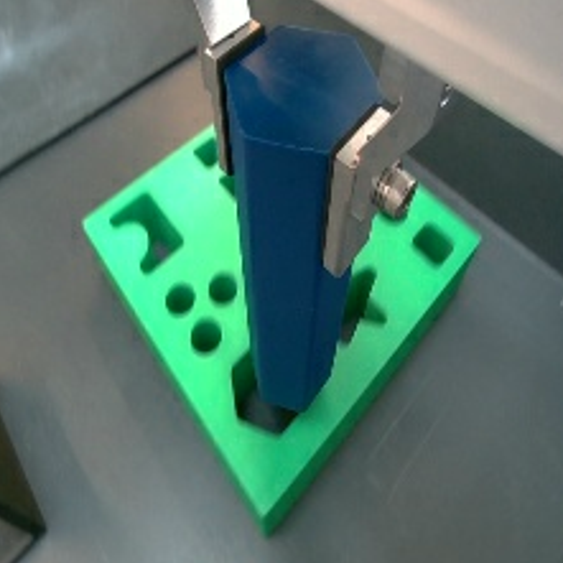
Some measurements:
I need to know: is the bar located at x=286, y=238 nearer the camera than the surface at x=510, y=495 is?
Yes.
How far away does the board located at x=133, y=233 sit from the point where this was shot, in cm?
About 31.7 centimetres.
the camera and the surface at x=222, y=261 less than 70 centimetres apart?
Yes.
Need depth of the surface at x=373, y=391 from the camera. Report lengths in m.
About 0.285 metres.
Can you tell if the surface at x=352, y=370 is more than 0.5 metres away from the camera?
No.
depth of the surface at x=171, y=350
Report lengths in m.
About 0.269 metres.
